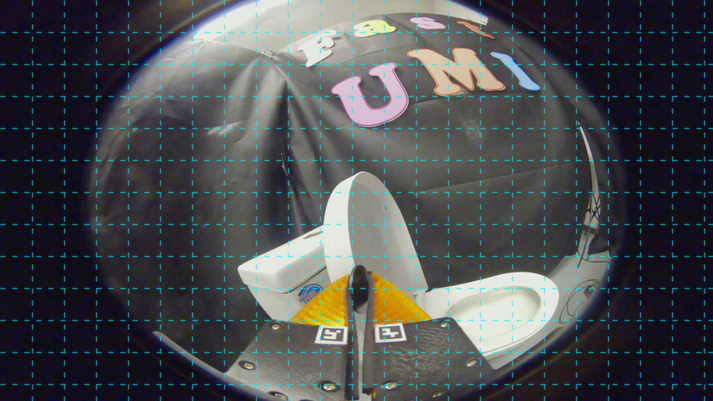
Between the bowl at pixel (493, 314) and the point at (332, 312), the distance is 487 mm.
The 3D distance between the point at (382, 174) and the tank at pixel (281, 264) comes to 581 mm.
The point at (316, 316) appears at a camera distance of 82 mm.
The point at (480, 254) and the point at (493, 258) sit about 67 mm from each other.
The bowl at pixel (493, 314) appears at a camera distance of 296 mm.
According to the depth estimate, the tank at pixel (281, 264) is 179 mm from the camera.
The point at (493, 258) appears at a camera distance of 573 mm.
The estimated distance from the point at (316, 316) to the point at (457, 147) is 681 mm.
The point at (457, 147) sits 559 mm from the camera.
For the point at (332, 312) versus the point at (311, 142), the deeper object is the point at (311, 142).
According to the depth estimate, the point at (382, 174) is 690 mm from the camera.
